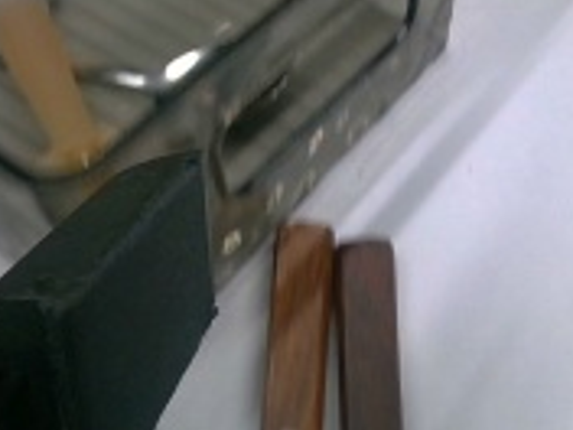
the wooden-handled spoon at (43, 83) depth (from camera): 23 cm.
greater camera distance (the point at (314, 8), the point at (30, 333)): The point at (314, 8).
the point at (40, 353) camera depth: 7 cm.
lens-to-point at (216, 157) distance: 16 cm.
deeper of the point at (281, 109) and the point at (548, 376): The point at (281, 109).
the wooden-handled spoon at (43, 83) ↔ the point at (30, 333) distance: 18 cm.
